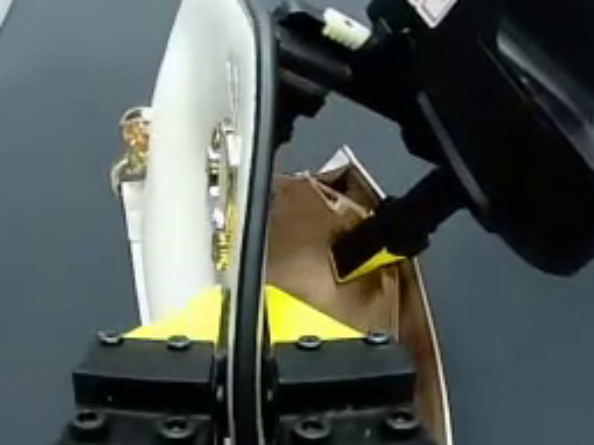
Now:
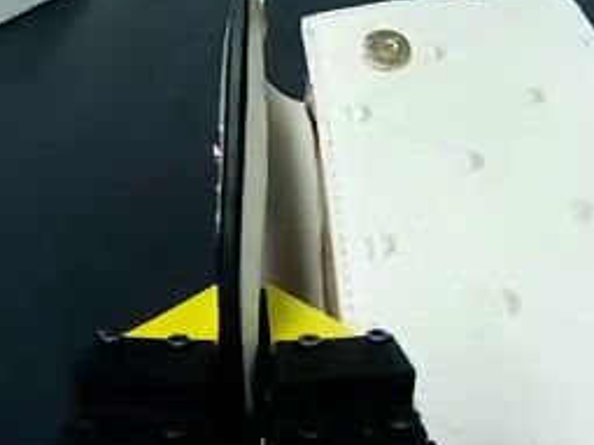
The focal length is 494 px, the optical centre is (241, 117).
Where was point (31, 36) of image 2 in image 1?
out of view
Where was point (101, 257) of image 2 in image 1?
out of view
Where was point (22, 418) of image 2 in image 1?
out of view
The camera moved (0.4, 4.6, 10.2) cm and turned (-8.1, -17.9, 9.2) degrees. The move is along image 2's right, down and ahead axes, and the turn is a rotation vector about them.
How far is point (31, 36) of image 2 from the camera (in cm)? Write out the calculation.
Match in image 1: out of view, so can't triangulate
Estimated depth ≈ 44.1 cm
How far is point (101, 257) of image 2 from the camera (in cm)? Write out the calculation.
Match in image 1: out of view, so can't triangulate
Estimated depth ≈ 26.5 cm
